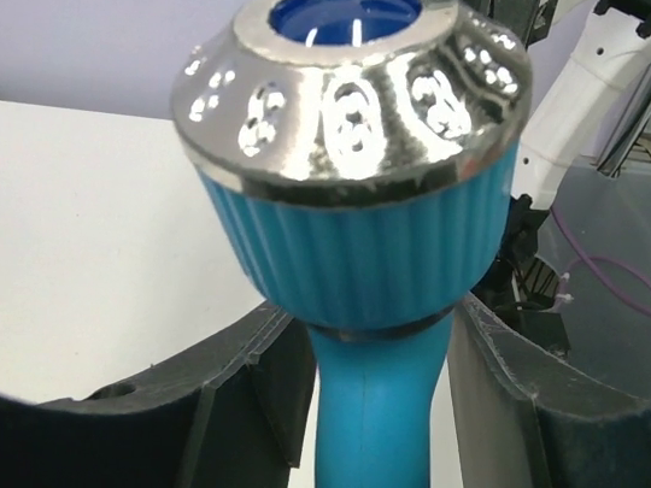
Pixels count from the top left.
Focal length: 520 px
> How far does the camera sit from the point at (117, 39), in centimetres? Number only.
77.5
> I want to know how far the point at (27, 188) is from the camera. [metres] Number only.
0.688
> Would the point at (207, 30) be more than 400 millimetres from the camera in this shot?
Yes.
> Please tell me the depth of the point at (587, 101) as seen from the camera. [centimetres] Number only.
45.1
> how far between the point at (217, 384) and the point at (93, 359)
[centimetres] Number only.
50.6
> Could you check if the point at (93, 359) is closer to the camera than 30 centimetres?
No.
